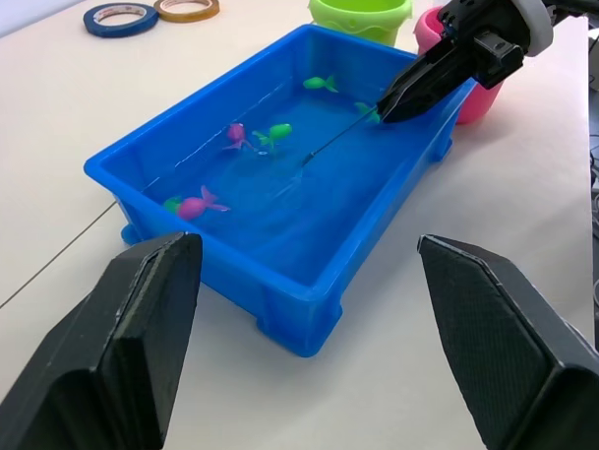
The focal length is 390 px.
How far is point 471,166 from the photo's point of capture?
385 millimetres

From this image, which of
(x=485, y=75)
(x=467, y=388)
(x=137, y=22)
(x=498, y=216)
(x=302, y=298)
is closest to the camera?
(x=467, y=388)

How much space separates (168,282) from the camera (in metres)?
0.071

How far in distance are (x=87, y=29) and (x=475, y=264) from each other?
0.708 meters

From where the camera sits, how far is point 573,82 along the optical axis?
1.657 ft

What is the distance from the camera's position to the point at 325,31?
0.404 meters

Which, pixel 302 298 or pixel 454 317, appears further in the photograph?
pixel 302 298

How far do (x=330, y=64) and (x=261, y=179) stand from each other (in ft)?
0.557

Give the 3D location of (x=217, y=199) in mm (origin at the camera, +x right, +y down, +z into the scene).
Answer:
(-67, -21, 319)

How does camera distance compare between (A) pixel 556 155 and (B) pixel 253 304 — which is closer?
(B) pixel 253 304

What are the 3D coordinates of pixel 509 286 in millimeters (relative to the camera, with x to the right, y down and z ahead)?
(37, 11, 67)

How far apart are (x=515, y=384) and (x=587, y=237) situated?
0.343 metres

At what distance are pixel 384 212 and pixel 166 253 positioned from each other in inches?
7.27

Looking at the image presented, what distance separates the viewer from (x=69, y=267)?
29.4 centimetres

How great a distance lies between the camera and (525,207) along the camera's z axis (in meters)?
0.353

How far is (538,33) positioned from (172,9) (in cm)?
61.2

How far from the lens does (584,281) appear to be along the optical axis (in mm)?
299

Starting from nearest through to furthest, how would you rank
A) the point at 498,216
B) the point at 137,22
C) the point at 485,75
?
the point at 485,75 → the point at 498,216 → the point at 137,22

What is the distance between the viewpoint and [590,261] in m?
0.312

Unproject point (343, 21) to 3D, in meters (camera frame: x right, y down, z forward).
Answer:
(0.048, -0.220, 0.417)

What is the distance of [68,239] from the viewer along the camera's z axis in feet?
1.015

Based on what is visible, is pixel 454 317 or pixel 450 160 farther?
pixel 450 160

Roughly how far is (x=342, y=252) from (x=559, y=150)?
0.334 meters
